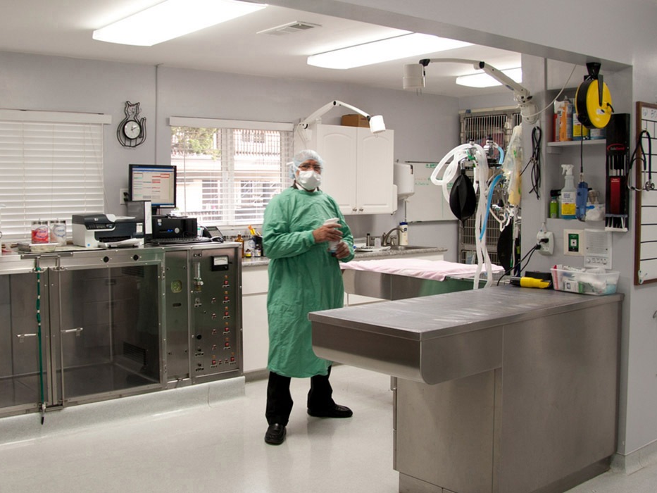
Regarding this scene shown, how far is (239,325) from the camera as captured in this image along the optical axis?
5.10m

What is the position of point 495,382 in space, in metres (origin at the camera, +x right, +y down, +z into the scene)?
(0.70, 0.57, 2.81)

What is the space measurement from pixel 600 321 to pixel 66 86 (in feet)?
13.2

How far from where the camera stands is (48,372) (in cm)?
438

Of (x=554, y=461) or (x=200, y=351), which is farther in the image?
(x=200, y=351)

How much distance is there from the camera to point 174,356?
4849 mm

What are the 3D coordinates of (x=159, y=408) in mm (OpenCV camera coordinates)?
(-1165, 1117, 4732)

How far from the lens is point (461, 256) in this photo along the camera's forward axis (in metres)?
7.39

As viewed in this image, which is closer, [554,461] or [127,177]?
[554,461]

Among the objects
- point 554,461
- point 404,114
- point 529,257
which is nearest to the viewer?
point 554,461

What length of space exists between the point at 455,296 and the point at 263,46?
96.5 inches

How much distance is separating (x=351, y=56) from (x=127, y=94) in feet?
5.81

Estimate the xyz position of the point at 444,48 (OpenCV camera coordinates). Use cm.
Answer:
(79, -134, 454)

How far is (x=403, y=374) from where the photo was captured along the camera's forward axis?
248cm

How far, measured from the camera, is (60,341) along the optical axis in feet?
14.6

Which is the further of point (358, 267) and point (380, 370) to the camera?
point (358, 267)

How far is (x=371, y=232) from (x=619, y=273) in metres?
3.55

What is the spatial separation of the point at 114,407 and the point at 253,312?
1.26 meters

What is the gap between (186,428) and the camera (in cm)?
438

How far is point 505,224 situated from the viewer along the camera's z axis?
389cm

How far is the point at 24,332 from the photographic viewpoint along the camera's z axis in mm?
4390

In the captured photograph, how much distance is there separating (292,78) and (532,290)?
3.45m

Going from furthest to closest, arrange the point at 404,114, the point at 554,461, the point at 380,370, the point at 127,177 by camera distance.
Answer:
the point at 404,114 → the point at 127,177 → the point at 554,461 → the point at 380,370
